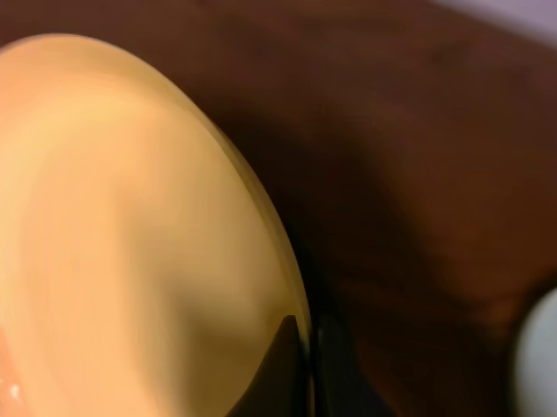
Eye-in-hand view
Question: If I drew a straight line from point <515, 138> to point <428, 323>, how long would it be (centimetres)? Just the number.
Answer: 21.8

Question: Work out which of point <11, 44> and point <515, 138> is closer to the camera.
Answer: point <11, 44>

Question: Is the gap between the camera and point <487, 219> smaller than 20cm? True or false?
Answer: false

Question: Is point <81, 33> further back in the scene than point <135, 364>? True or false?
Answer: true

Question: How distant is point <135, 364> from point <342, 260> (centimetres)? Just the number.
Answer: 18.1

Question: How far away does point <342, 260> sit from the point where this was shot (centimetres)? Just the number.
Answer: 28.4

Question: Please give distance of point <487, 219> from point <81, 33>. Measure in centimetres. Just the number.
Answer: 37.5

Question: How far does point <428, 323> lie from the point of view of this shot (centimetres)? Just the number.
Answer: 28.1

